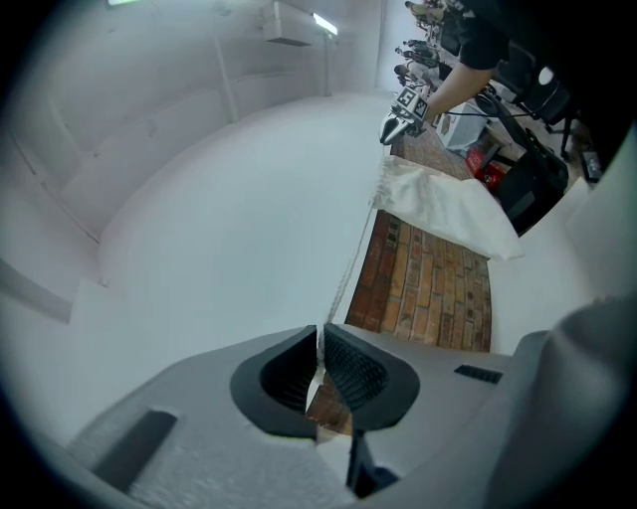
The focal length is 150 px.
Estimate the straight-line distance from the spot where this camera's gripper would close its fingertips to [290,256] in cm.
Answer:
29.9

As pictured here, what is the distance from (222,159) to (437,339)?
4.464ft

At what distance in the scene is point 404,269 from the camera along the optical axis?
0.537 m

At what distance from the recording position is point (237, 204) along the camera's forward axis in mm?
503

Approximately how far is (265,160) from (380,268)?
749 mm

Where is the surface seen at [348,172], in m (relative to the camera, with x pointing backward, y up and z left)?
(-0.600, 0.350, -0.123)

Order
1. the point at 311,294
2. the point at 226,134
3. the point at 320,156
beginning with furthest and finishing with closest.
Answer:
the point at 226,134
the point at 320,156
the point at 311,294

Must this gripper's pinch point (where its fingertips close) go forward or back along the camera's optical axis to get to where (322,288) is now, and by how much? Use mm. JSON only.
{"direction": "forward", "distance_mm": 242}

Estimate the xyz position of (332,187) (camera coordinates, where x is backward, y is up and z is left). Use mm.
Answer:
(-543, 250, -48)

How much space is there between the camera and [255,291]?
34.4 centimetres

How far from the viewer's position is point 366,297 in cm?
48.6

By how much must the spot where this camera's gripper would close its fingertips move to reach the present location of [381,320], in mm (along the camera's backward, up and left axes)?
(-339, -169, -193)

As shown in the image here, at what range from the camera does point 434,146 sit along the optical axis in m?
1.246

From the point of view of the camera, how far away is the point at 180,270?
1.195 feet

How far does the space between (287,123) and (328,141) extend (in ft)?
1.945

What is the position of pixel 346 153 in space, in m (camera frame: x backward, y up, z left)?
(-0.700, 0.523, -0.139)

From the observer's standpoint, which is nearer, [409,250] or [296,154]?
[409,250]

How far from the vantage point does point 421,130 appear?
0.365 m

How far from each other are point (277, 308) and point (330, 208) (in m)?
0.346

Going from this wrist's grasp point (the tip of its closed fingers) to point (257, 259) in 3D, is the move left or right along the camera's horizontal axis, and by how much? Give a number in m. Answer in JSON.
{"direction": "left", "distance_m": 0.178}

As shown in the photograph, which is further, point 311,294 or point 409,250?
point 409,250

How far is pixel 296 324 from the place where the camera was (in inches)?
12.20

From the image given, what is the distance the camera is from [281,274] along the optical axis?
367 millimetres

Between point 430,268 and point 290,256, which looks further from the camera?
point 430,268

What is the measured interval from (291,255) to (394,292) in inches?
14.95

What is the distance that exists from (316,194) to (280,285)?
0.347m

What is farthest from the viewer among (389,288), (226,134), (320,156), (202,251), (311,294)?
(226,134)
